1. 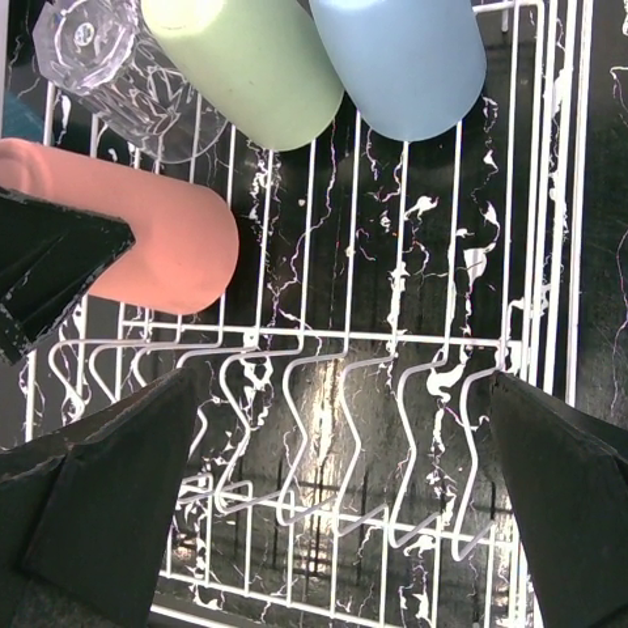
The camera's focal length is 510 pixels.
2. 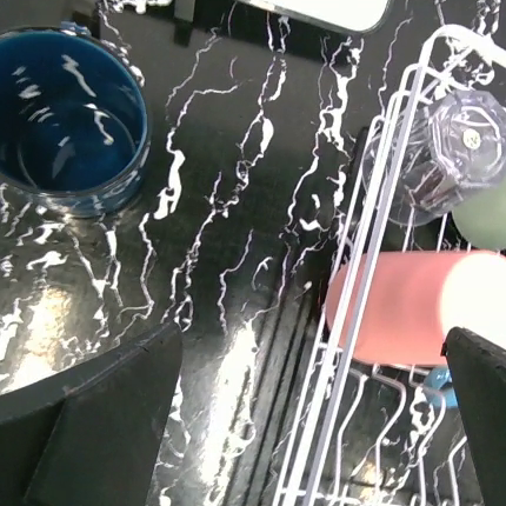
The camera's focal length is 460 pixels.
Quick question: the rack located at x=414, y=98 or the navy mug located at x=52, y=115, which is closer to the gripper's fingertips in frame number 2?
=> the rack
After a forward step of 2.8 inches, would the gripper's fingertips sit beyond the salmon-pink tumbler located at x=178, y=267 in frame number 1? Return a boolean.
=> false
